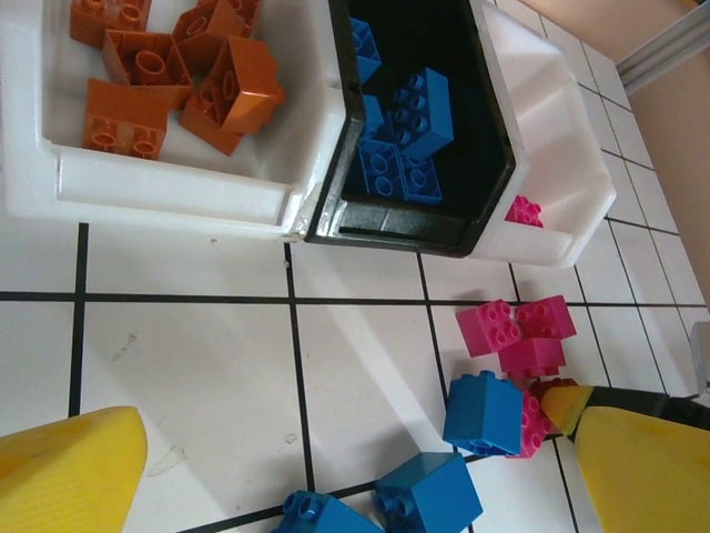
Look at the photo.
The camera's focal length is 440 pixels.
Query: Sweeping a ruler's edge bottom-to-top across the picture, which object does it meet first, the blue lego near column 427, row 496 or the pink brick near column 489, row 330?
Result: The blue lego
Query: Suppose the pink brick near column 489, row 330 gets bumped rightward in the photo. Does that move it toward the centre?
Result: No
